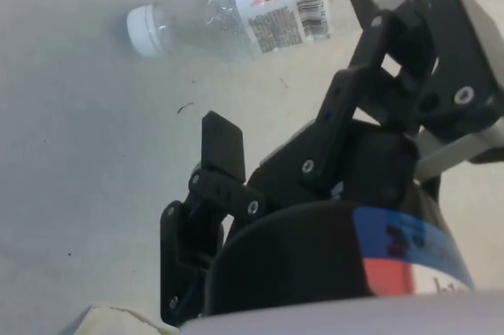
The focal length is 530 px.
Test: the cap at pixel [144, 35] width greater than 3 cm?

no

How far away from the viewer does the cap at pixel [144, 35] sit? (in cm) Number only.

32.6

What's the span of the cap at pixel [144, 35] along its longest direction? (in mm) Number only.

30

